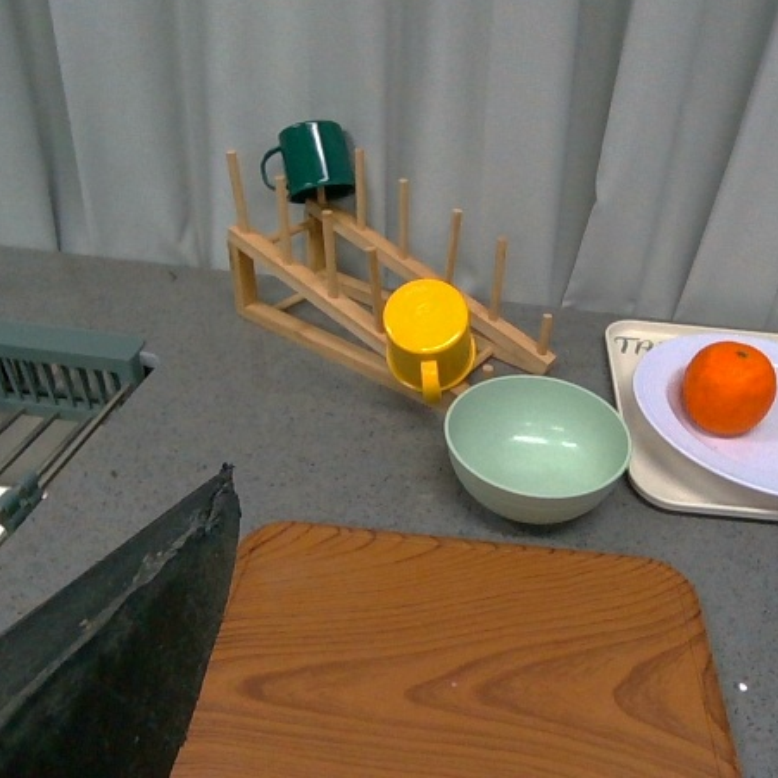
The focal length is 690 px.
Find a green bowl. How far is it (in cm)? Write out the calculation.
Position in the image: (539, 449)
Edges: (449, 450), (630, 450)
Span in the image = 630 - 449 = 181 px
Actual span: about 13.1 cm
Distance = focal length * actual span / span in the image = 690 * 13.1 / 181 = 49.9 cm
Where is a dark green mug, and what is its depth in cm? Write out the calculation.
Position in the image: (313, 147)
Edges: (302, 123), (310, 197)
Span in the image = sqrt((310 - 302)^2 + (197 - 123)^2) = 74 px
Actual span: about 7.1 cm
Distance = focal length * actual span / span in the image = 690 * 7.1 / 74 = 66.2 cm
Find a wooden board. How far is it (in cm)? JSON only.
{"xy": [378, 652], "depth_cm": 39.3}
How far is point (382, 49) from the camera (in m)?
0.652
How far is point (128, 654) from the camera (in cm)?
7.1
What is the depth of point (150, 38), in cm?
68.1
